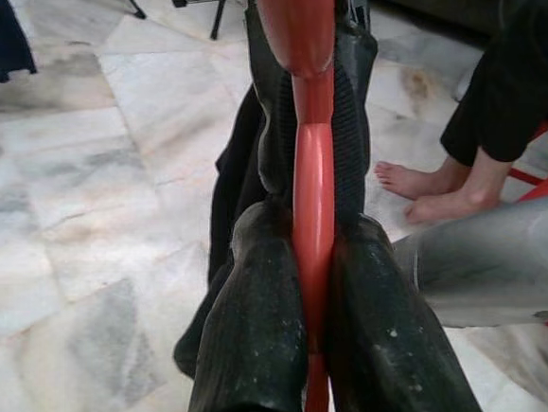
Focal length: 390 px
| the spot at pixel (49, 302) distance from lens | 80.5 centimeters |
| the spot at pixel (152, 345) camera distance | 79.1 centimeters |
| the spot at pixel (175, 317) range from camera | 82.7 centimeters |
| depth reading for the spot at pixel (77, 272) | 84.4 centimeters |
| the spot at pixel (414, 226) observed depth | 101.1 centimeters |
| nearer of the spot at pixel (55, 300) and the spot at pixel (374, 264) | the spot at pixel (374, 264) |
